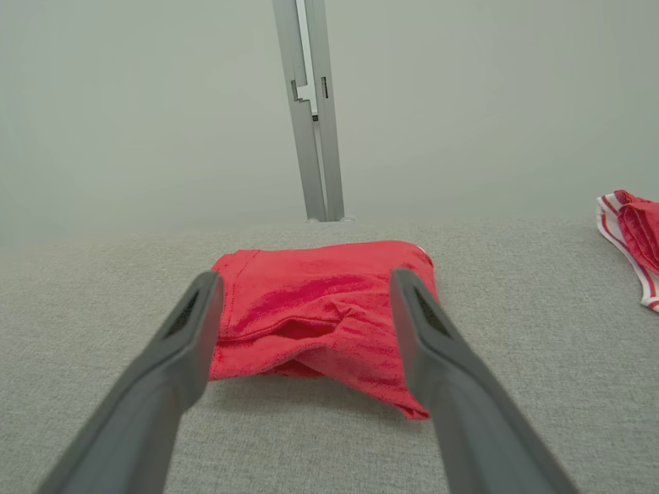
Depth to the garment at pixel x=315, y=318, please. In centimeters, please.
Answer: 24.2 cm
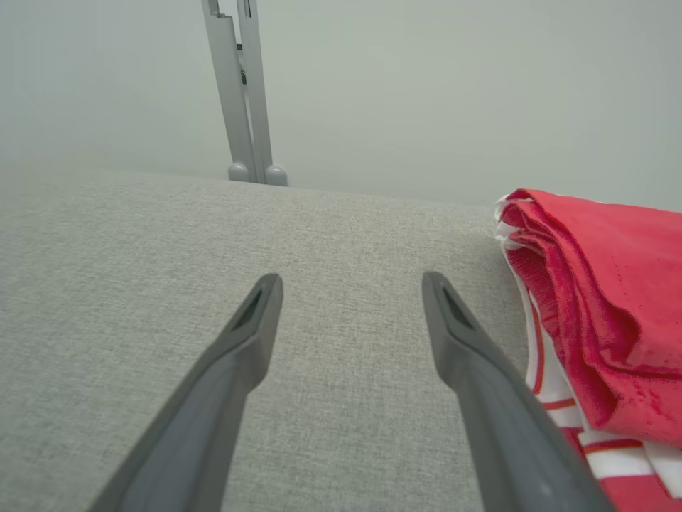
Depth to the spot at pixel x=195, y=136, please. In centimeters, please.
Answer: 62.5 cm
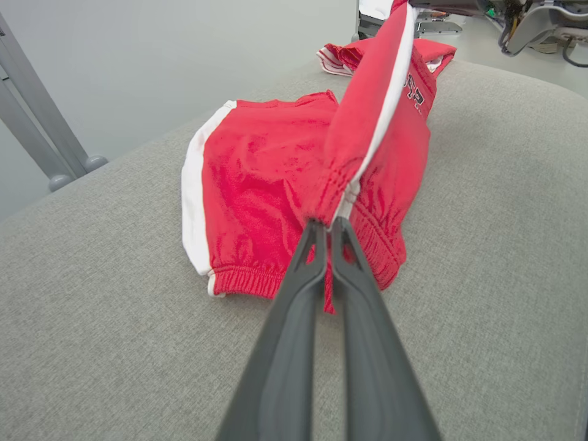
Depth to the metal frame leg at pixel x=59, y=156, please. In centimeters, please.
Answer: 56.5 cm
